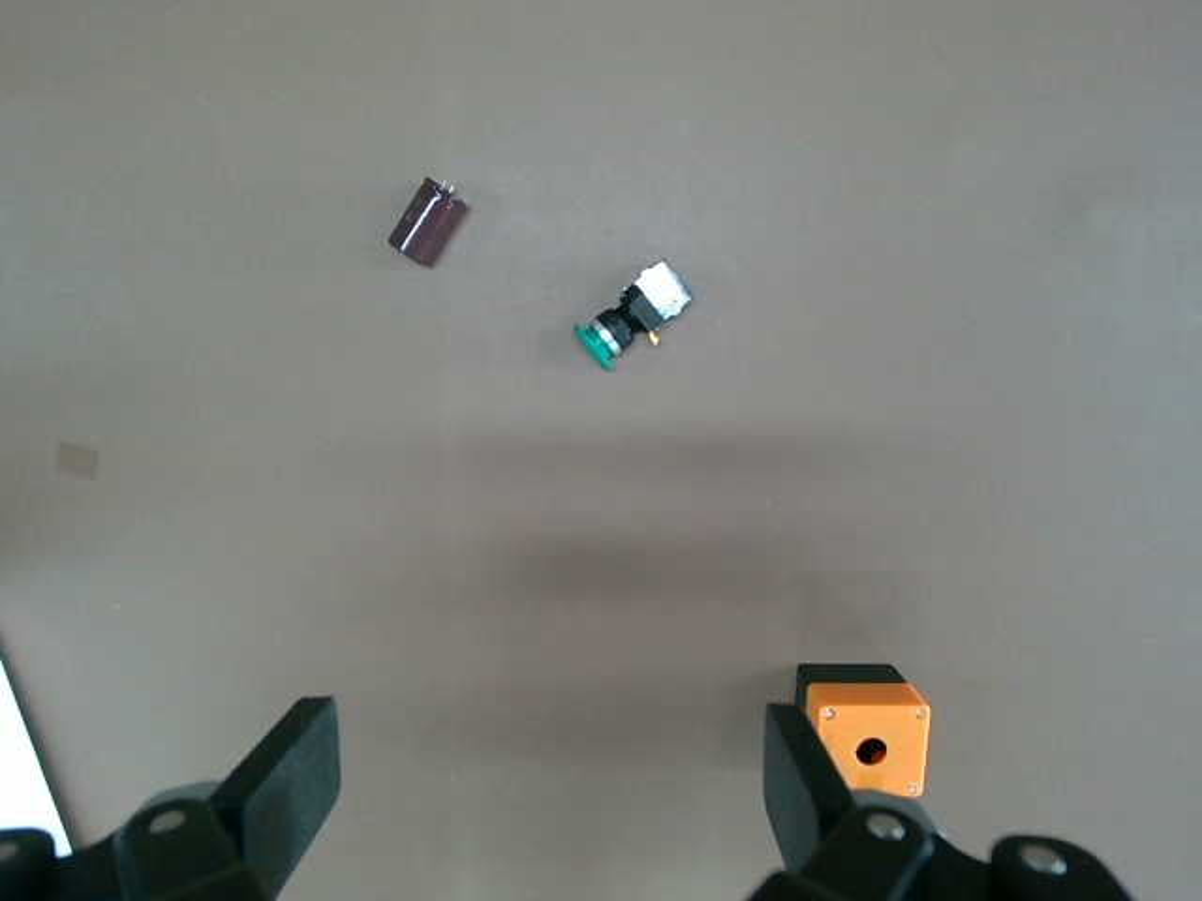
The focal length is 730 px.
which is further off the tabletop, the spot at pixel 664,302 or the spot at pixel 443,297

the spot at pixel 664,302

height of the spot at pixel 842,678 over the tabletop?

1.6 cm

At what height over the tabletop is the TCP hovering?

37.1 cm

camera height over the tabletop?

52.1 cm

